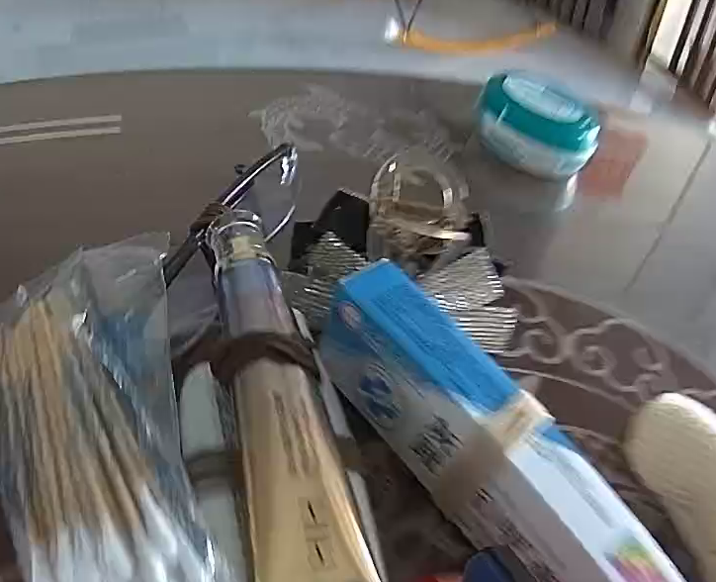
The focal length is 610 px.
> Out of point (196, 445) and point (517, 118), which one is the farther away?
point (517, 118)
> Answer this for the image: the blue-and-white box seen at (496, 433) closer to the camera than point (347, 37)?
yes
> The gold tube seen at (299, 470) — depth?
about 0.146 metres
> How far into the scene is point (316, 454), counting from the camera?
about 0.150 metres
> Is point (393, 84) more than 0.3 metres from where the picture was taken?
yes
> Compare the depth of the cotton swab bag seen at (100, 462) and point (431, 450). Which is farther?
point (431, 450)
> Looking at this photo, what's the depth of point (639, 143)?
about 0.417 metres
